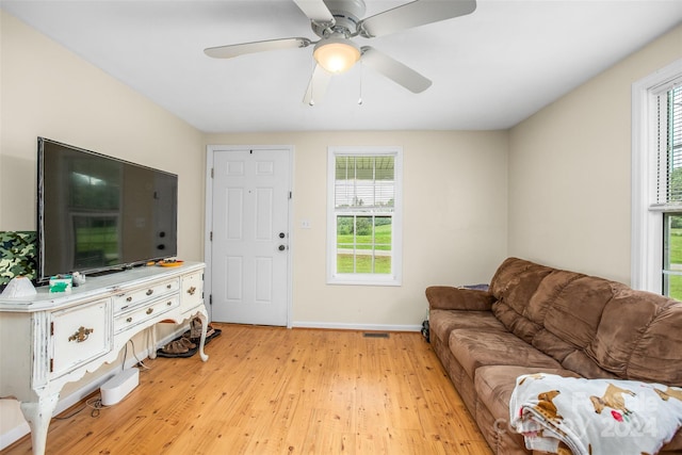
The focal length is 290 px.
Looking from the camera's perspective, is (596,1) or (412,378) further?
(412,378)

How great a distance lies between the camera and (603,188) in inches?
85.7

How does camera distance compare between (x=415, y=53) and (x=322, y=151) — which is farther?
(x=322, y=151)

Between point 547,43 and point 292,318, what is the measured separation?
11.4 ft

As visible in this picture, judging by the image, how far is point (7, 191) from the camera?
1.68 metres

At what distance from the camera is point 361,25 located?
1.39m

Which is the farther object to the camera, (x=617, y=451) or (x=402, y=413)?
(x=402, y=413)

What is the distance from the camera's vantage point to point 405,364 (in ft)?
8.94

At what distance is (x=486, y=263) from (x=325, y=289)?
1.99 meters

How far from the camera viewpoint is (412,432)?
72.6 inches

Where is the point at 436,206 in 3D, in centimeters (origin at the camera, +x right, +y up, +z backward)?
(117, 26, -359)

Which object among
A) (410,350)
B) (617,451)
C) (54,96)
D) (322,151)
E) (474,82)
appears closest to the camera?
(617,451)

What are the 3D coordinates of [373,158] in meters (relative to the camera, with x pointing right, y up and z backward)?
(0.41, 0.87, -3.68)

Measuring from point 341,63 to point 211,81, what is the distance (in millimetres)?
1469

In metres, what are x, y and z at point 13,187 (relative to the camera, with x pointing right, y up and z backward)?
(-1.90, 0.24, -1.70)

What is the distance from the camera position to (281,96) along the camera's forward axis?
2.66 meters

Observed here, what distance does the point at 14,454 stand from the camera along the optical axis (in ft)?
5.33

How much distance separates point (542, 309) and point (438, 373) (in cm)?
100

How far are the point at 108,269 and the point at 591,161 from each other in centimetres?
367

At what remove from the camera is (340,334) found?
3488 mm

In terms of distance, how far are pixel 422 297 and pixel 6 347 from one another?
3391 mm

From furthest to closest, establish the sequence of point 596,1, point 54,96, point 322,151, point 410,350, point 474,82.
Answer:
1. point 322,151
2. point 410,350
3. point 474,82
4. point 54,96
5. point 596,1

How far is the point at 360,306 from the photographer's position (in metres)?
3.62
